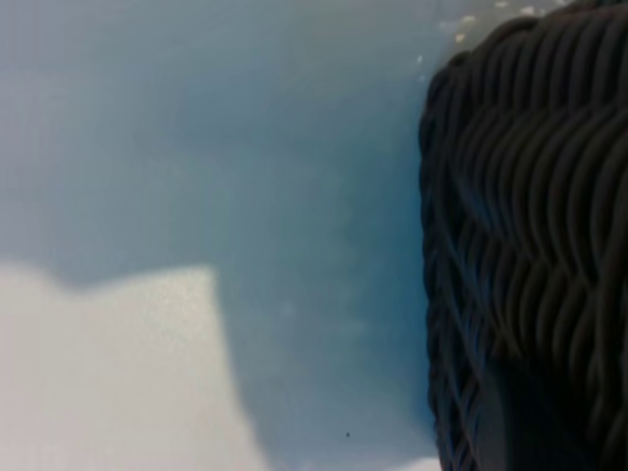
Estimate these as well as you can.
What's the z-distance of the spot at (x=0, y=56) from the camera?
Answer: Looking through the camera, the spot at (x=0, y=56) is about 4.9 in away.
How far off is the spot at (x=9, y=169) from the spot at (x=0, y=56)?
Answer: The direct distance between the spot at (x=0, y=56) and the spot at (x=9, y=169) works out to 1.1 in.
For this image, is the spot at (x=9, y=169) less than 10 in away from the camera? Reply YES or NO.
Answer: YES
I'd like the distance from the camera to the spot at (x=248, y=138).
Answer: From the lens, the spot at (x=248, y=138) is about 5.7 in away.
